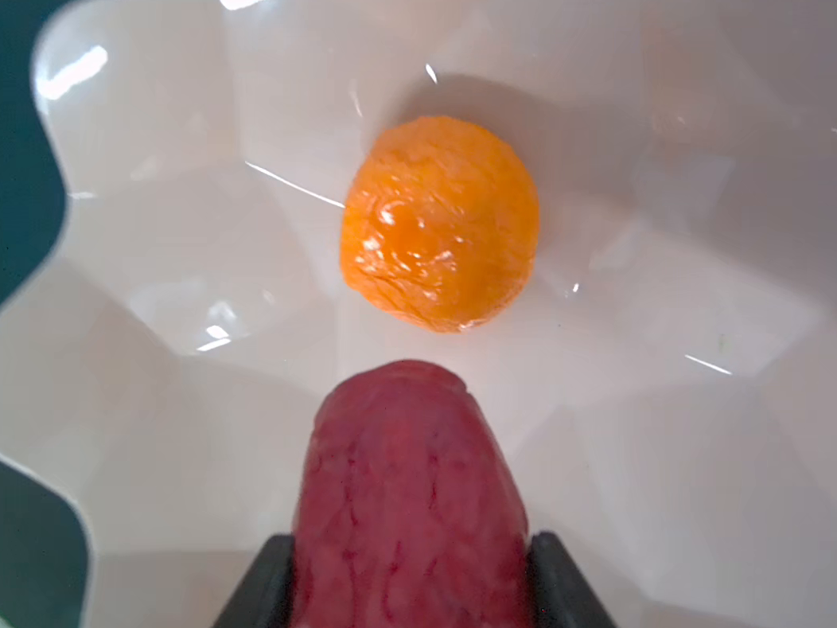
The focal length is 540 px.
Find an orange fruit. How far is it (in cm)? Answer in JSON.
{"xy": [441, 211], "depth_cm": 13.9}
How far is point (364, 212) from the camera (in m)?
0.15
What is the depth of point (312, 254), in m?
0.18
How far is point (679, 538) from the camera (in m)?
0.14
